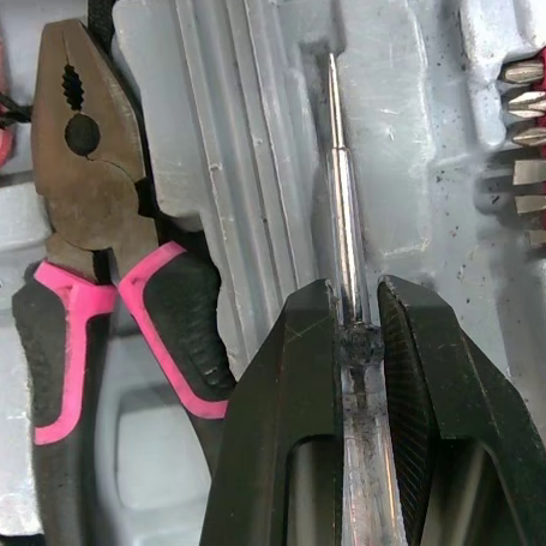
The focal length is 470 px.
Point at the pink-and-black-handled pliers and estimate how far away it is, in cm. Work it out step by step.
Position in the image: (87, 135)
Edges: (21, 290), (209, 264)
Size in the image = sqrt((209 - 21)**2 + (290 - 264)**2) = 190 px
Actual size ~ 4.5 cm
Distance from the camera = focal length * actual size / size in the image = 470 * 4.5 / 190 = 11.1 cm
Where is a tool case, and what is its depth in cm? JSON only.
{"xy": [220, 51], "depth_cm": 10.9}
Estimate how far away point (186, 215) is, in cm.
11.2
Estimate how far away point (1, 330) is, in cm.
11.5
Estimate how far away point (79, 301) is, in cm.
10.9
